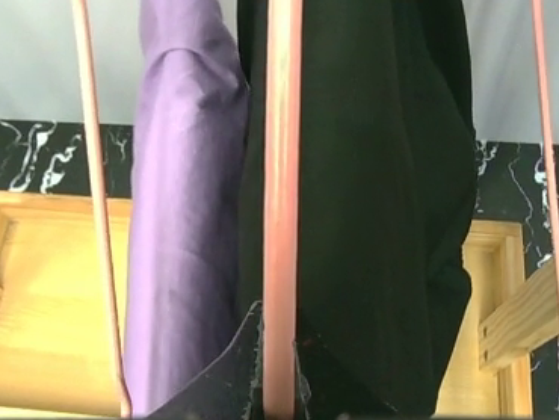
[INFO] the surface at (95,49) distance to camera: 60.5 cm
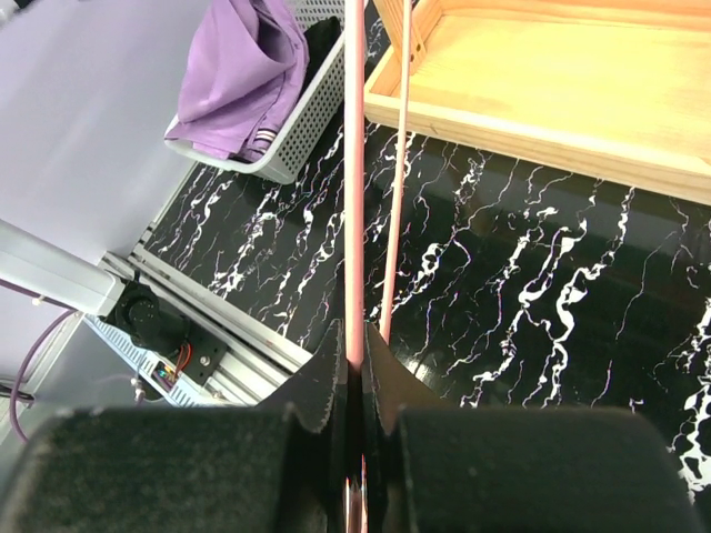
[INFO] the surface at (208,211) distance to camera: 78.0 cm
